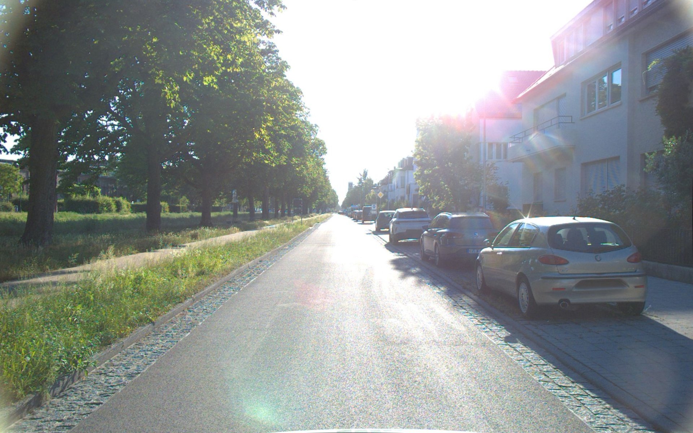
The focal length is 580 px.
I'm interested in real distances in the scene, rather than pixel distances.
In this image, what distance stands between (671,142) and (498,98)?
28184 millimetres

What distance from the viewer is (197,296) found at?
9.88 meters

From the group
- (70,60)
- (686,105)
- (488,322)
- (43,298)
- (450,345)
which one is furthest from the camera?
(686,105)

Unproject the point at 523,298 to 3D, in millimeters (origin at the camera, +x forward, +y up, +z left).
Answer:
(8654, -1212, -2547)

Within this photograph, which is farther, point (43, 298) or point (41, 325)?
point (43, 298)

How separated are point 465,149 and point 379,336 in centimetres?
3541

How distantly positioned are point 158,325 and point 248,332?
153cm

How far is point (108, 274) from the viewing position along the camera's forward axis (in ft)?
31.8

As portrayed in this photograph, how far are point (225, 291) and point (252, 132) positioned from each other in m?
17.0

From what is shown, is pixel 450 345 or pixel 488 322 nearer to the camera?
pixel 450 345

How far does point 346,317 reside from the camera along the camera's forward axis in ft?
26.8

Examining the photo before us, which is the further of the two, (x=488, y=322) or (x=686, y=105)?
(x=686, y=105)

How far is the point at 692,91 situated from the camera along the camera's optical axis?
14.8 m

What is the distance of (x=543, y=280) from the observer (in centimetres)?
807

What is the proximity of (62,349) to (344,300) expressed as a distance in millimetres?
5055

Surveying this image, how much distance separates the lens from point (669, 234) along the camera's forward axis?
14.2m

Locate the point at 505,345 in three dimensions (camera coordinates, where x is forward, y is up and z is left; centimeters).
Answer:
(678, -147, -178)

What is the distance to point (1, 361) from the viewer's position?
465cm

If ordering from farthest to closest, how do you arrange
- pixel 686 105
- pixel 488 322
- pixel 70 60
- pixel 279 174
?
1. pixel 279 174
2. pixel 686 105
3. pixel 70 60
4. pixel 488 322

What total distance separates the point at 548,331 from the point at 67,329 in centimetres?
560

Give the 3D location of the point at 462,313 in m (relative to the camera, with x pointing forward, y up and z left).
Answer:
(8.76, -1.44, -1.65)

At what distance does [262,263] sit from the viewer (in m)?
16.1

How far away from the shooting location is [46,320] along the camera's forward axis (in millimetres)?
6070
